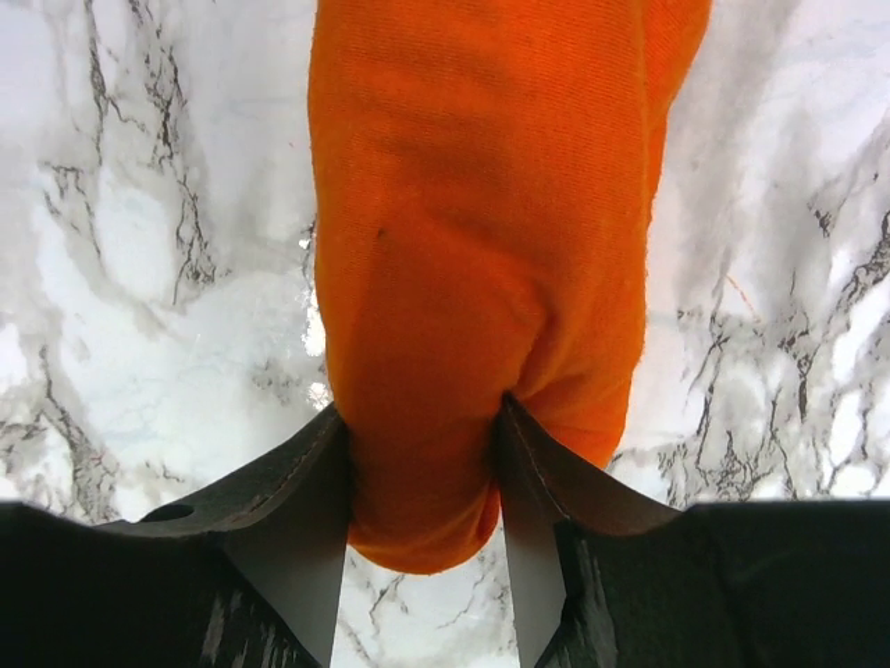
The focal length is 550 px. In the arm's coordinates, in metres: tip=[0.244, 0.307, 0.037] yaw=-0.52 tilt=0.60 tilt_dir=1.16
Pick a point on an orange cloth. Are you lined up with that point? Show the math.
Orange cloth: at (487, 131)
Spot straight below the gripper: (426, 409)
Gap right in the picture ≈ 0.017 m
Gap up in the picture ≈ 0.069 m
Picture right, in the arm's axes = (cos(yaw), sin(yaw)) = (cos(-0.52), sin(-0.52)) = (0.868, -0.497)
Picture up, in the arm's axes = (-sin(yaw), cos(yaw)) = (0.497, 0.868)
Move = gap right × picture right + gap up × picture up = 0.017 × (0.868, -0.497) + 0.069 × (0.497, 0.868) = (0.049, 0.051) m
Target = tip + move = (0.244, 0.307) + (0.049, 0.051) = (0.293, 0.358) m
Distance to move = √(0.049² + 0.051²) = 0.071 m
Lined up (within 0.02 m)? 0.071 ≥ 0.02, so no
